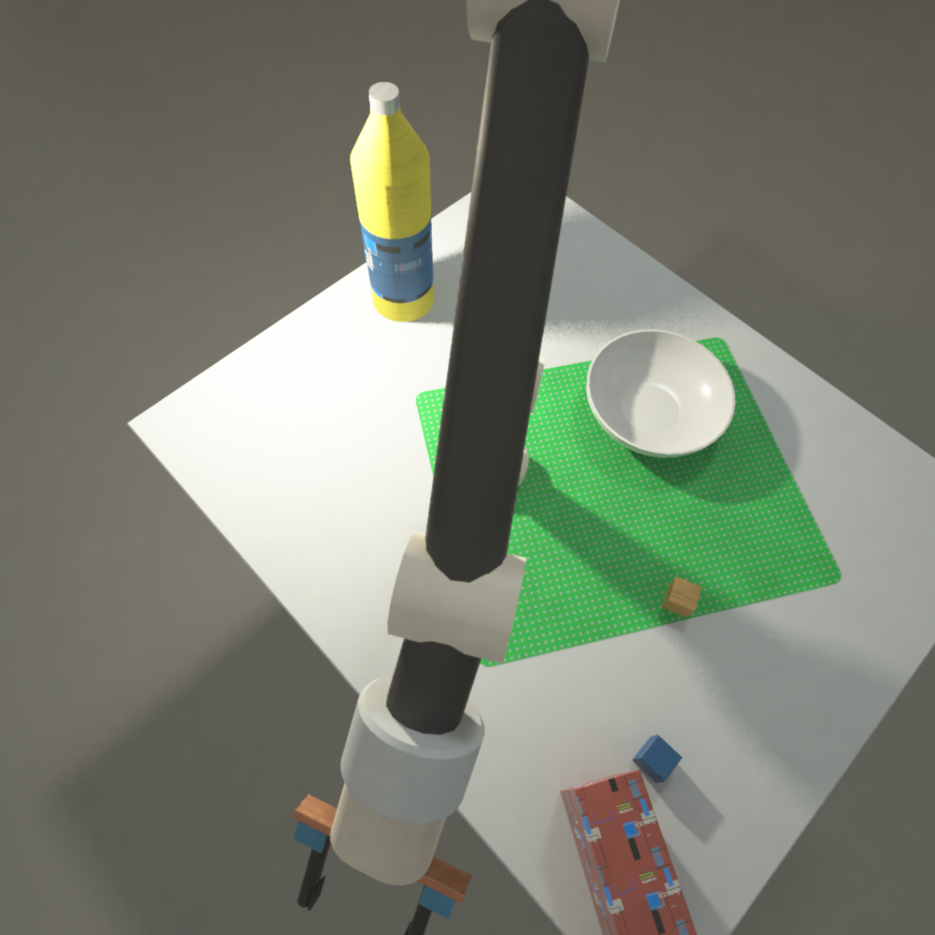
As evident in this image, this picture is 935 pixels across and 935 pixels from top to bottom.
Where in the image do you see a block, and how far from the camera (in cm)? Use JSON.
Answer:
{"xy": [682, 596], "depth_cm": 74.1}

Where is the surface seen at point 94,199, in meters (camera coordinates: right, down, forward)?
(-1.232, -0.885, 2.216)

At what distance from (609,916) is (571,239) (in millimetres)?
853

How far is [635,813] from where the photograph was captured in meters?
0.591

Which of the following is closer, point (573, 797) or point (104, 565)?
point (573, 797)

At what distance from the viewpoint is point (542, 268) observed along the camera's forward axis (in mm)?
302

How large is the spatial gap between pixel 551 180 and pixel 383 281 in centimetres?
61.0

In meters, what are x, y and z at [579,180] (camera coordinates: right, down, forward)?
(0.384, -0.986, 2.306)

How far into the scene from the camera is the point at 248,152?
2.331 metres

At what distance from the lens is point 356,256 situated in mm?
2130

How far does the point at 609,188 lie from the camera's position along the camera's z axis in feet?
7.522

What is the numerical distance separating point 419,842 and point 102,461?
172.8 centimetres

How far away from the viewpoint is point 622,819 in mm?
589

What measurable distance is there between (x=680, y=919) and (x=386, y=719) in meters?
0.385

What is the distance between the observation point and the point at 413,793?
342mm

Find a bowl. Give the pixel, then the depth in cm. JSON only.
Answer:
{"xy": [660, 393], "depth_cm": 89.0}

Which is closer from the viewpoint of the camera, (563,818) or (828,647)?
(563,818)

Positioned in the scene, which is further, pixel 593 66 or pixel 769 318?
pixel 593 66

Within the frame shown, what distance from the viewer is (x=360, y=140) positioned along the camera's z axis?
0.724m
